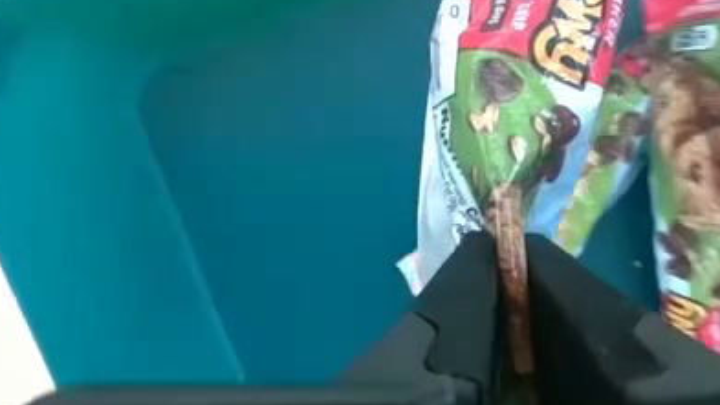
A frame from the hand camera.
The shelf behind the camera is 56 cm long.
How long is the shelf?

56 cm

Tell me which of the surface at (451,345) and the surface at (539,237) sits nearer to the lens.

The surface at (451,345).

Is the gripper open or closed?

The gripper is closed, pinching a wrapped snack bar.

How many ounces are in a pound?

16 ounces

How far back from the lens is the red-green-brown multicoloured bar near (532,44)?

About 9.9 centimetres.

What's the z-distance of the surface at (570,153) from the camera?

About 9.9 centimetres.

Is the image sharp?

No, the image is somewhat soft and blurry.

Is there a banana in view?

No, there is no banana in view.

